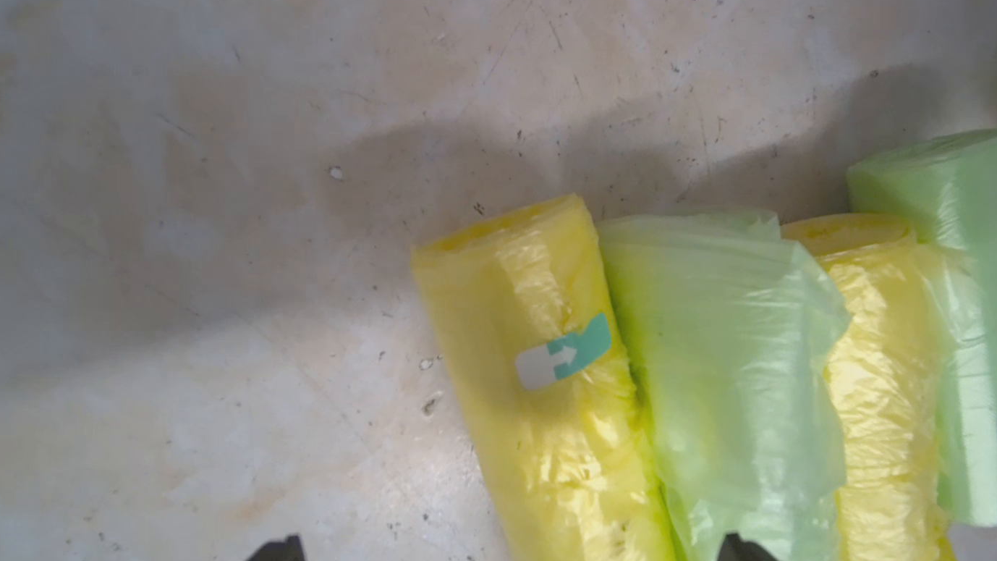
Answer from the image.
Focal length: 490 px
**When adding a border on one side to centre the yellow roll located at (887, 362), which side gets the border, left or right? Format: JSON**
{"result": "right"}

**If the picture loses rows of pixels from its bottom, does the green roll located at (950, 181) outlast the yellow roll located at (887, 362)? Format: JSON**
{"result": "yes"}

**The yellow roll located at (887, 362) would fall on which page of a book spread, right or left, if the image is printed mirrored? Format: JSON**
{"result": "left"}

